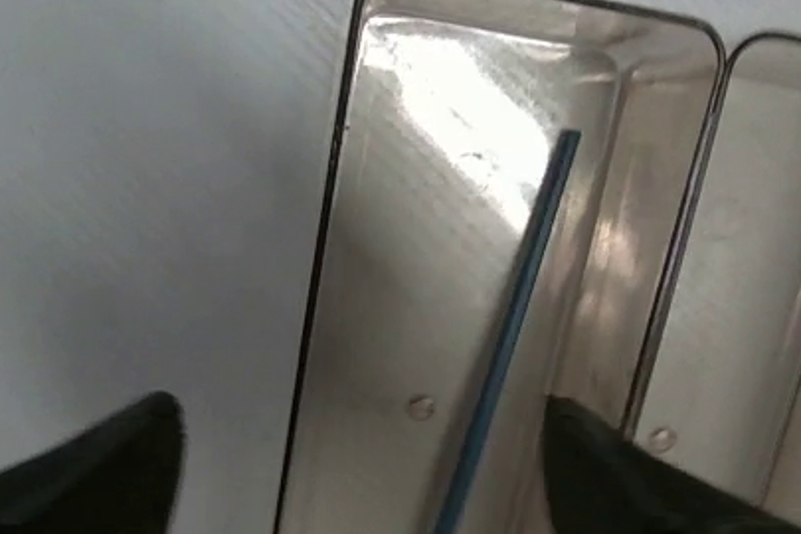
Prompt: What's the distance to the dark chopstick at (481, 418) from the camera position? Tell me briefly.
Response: Looks like 24.4 centimetres.

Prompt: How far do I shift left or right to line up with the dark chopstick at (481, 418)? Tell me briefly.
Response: Probably 3.5 centimetres to the right.

